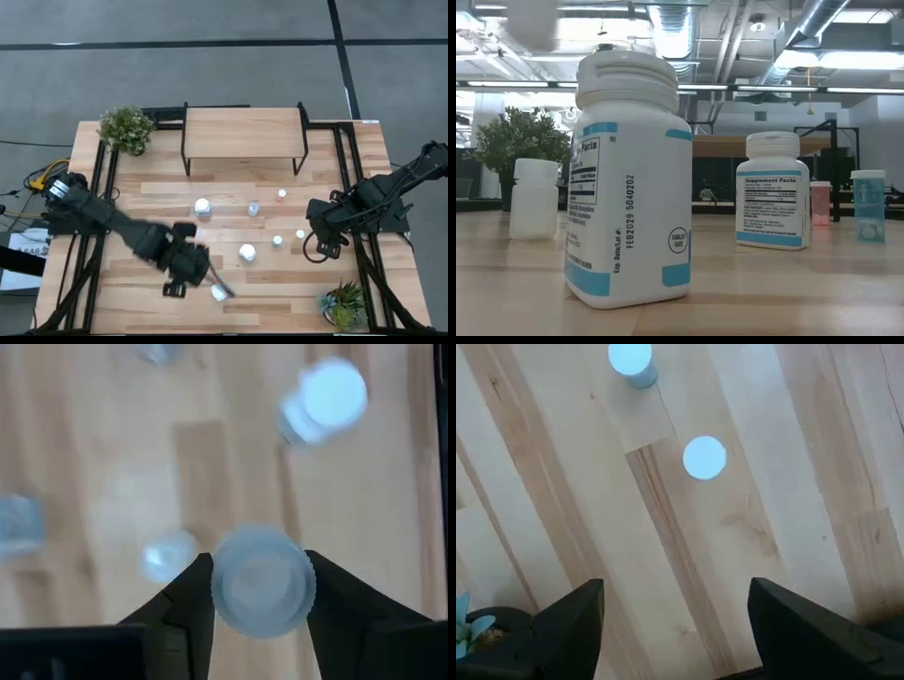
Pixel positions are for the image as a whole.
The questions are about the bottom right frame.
Give me the fingertip distance to the pale-blue bottle near (702,458). Report lengths in centimeters.
It measures 12.7 cm.
